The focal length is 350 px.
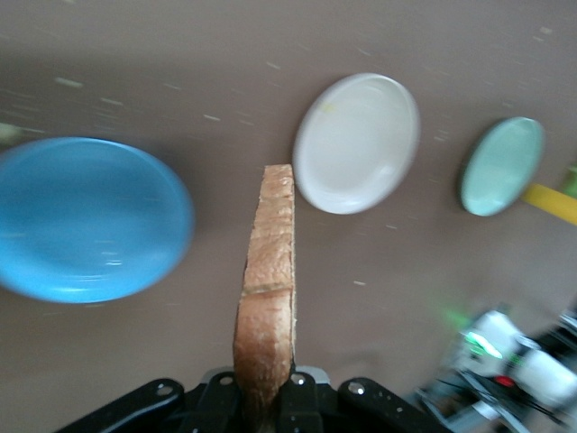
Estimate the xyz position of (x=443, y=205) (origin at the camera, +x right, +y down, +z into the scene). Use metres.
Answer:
(0.296, -0.030, 0.681)

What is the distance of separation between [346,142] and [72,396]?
0.53 m

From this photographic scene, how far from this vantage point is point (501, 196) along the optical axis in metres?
0.72

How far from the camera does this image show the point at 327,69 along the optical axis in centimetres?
43.4

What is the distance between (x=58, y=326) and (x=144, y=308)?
0.10 metres

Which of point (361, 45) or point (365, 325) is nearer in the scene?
point (361, 45)

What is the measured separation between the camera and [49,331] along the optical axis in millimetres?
431

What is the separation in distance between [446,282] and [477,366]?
424 mm

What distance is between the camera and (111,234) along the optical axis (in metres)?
0.40

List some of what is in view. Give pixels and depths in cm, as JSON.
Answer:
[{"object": "beige plate", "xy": [356, 143], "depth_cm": 50.3}]

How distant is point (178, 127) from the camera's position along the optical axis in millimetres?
387

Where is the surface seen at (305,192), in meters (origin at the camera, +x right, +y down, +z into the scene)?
(0.019, -0.039, 0.493)

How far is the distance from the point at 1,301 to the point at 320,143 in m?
0.42

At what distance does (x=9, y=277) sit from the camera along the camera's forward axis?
0.36 m

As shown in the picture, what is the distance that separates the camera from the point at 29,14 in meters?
0.29

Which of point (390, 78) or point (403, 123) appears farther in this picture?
point (403, 123)

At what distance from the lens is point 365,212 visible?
23.21 inches

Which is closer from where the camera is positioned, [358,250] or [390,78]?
[390,78]
